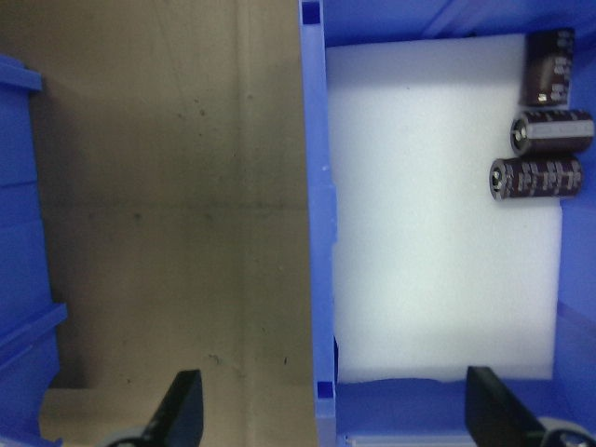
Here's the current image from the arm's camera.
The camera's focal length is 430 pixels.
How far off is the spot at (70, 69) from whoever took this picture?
Around 0.343 m.
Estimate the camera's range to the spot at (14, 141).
Around 0.328 m.
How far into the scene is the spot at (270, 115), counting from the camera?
Around 0.344 m.
